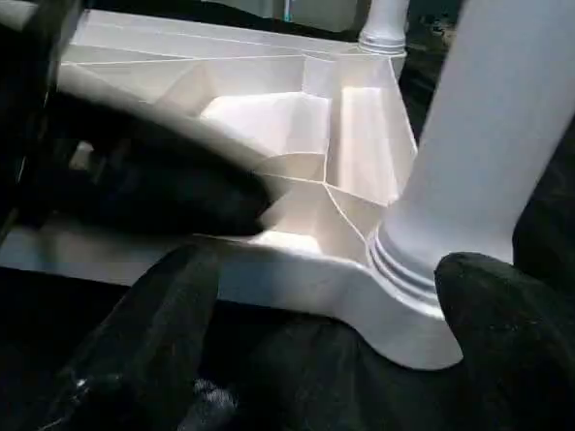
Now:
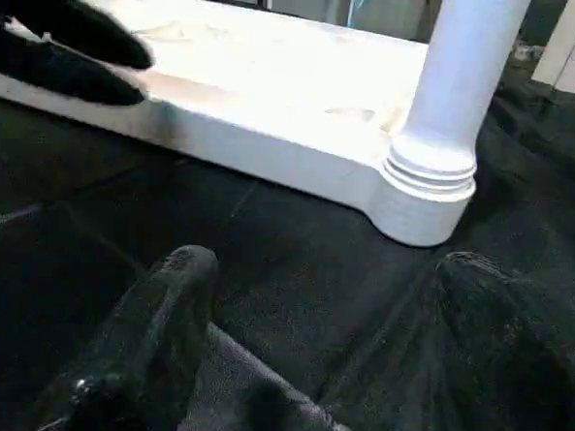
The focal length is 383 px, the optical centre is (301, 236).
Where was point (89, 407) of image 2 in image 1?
on the gripper
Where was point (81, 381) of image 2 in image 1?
on the gripper
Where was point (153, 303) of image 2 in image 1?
on the gripper
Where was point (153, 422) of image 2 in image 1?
on the gripper
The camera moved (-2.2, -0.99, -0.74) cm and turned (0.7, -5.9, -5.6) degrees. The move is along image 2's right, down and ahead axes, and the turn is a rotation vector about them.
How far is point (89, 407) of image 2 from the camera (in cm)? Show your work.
Same point in image 1: it moves with the camera, so can't triangulate
Estimated depth ≈ 5.3 cm
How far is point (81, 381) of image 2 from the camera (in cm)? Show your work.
Same point in image 1: it moves with the camera, so can't triangulate
Estimated depth ≈ 5.4 cm
